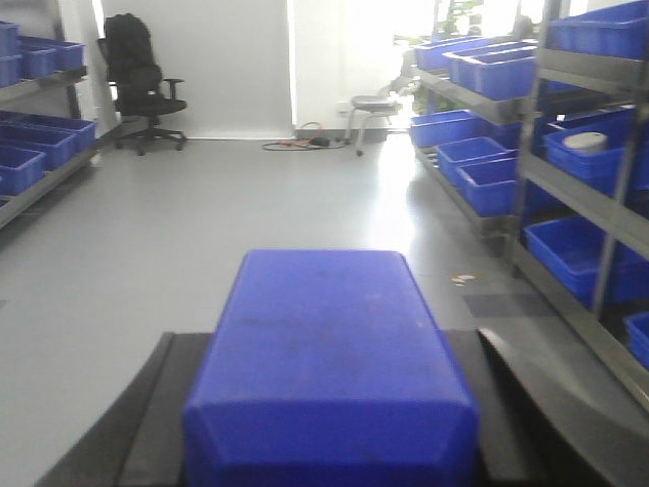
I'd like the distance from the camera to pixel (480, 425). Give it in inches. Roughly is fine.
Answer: around 3 inches
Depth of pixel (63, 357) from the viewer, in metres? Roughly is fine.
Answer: around 1.73 metres
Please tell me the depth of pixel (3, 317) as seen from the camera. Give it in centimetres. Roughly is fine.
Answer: around 197 centimetres
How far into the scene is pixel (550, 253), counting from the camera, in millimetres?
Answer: around 1903 millimetres
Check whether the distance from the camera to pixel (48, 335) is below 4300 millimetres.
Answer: yes
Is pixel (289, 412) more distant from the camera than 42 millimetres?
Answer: yes
